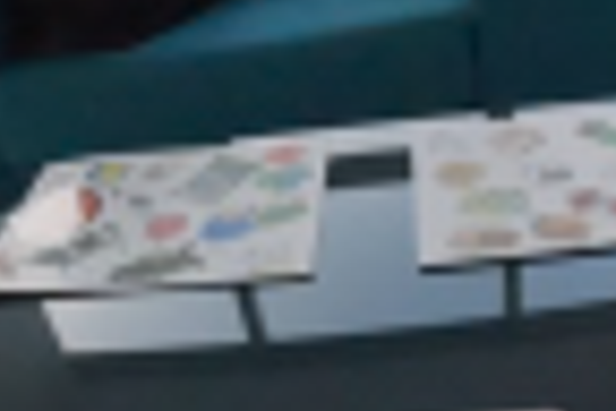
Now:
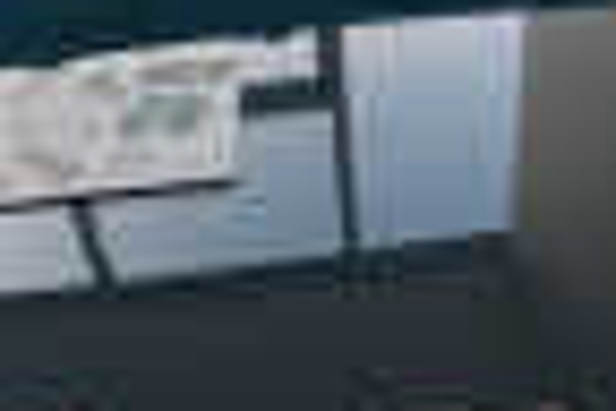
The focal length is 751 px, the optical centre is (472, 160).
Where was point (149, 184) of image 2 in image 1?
out of view
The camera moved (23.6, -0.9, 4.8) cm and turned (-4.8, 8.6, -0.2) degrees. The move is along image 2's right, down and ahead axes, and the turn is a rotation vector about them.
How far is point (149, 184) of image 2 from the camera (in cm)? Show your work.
Same point in image 1: out of view, so can't triangulate
Depth ≈ 33.7 cm
